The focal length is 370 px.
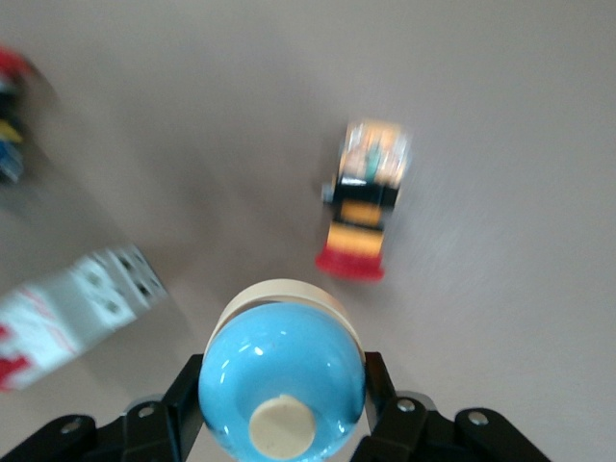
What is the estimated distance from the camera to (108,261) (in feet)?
0.661

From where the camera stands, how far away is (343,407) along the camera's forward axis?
0.116 metres

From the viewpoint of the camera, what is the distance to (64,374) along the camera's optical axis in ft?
0.827

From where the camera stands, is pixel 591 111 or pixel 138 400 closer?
pixel 591 111

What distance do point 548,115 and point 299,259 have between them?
0.160m

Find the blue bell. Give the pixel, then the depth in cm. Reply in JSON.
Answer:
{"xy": [282, 386], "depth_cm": 11.1}

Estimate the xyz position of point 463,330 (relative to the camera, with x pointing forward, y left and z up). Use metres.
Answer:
(0.224, -0.093, -0.059)

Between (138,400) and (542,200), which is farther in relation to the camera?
(138,400)

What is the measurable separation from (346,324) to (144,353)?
16.8cm

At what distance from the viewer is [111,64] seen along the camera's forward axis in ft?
0.714

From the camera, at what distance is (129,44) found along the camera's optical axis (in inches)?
8.47

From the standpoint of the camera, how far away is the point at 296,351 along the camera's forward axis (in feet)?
0.377

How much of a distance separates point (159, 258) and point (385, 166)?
0.149 metres

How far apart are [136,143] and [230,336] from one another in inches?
6.15

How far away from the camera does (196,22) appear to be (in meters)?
0.210

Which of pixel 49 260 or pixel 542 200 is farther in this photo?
pixel 49 260

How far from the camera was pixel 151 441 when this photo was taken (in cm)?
9.3

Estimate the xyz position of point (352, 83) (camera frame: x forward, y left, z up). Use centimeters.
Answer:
(20.8, -2.4, 8.4)
